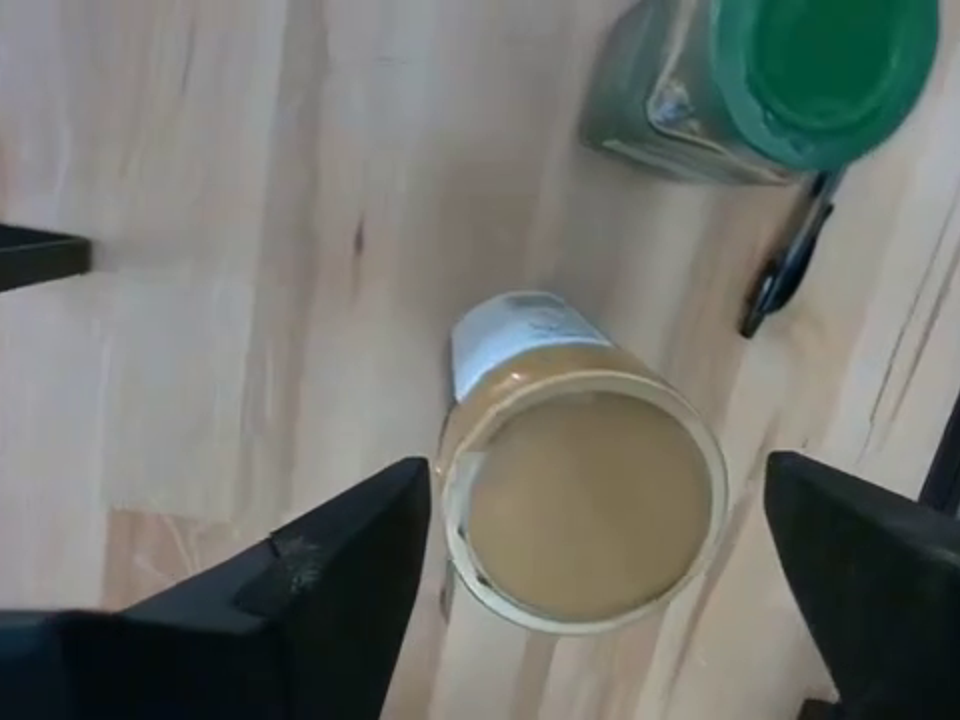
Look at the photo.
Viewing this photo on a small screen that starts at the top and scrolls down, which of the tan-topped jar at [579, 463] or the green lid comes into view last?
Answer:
the tan-topped jar
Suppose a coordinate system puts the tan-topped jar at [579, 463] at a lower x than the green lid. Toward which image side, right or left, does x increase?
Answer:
right
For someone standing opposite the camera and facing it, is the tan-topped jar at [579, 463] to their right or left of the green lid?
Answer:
right
